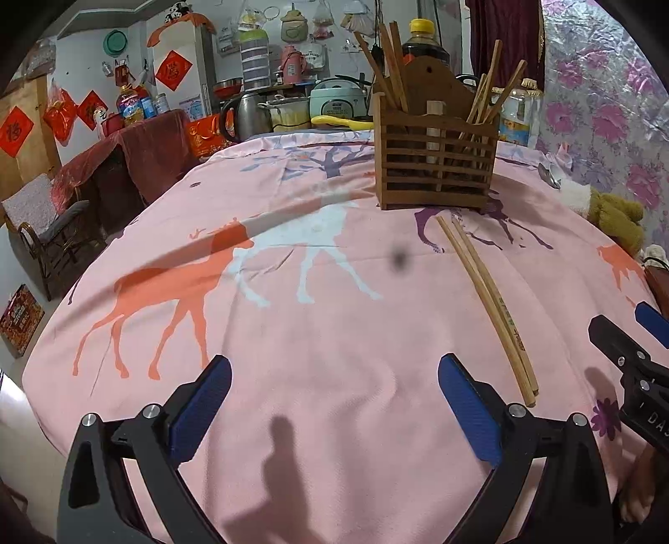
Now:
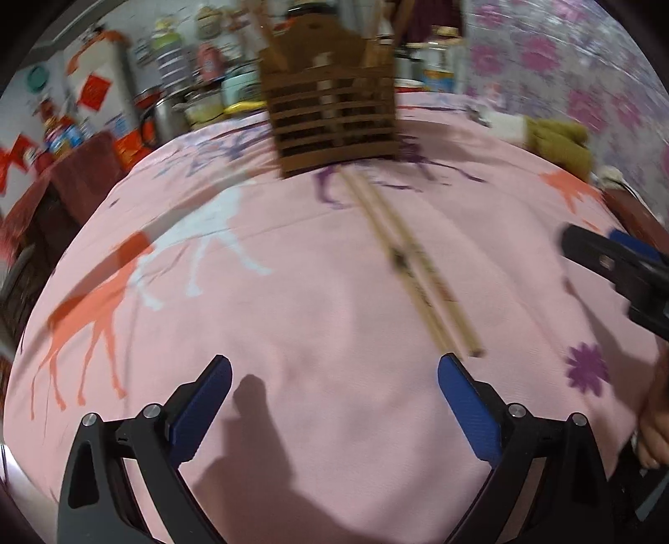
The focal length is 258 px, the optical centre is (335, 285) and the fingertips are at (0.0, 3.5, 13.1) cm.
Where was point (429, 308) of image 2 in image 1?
[510, 354]
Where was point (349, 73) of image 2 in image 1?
[458, 126]
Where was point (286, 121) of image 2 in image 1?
[395, 157]
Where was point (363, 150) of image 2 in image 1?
[457, 199]
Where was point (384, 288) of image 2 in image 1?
[477, 332]
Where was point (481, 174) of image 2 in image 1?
[549, 240]
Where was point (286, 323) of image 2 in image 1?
[396, 346]
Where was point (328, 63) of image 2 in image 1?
[442, 113]
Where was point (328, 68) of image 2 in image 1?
[443, 119]
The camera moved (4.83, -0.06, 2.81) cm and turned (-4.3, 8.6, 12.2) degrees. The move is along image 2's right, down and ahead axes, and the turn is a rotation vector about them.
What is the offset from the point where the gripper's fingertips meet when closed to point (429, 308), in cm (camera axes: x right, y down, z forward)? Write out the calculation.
Match in image 1: (510, 354)
Lens distortion: too large to triangulate
Depth ≈ 13.4 cm
Right of the camera ≈ 5.1 cm
Down from the camera ≈ 1.3 cm
Offset = (right, down, depth) − fingertips = (5.1, 1.3, 13.4) − (0.0, 3.5, 13.1) = (5.1, -2.2, 0.3) cm
Would the fingertips close on that exact spot? no
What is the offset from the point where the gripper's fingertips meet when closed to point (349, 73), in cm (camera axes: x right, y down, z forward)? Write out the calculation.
Match in image 1: (458, 126)
Lens distortion: too large to triangulate
Depth ≈ 19.4 cm
Right of the camera ≈ 1.4 cm
Down from the camera ≈ -21.2 cm
Offset = (right, down, depth) − fingertips = (1.4, -21.2, 19.4) − (0.0, 3.5, 13.1) = (1.4, -24.7, 6.3) cm
Would the fingertips close on that exact spot? no
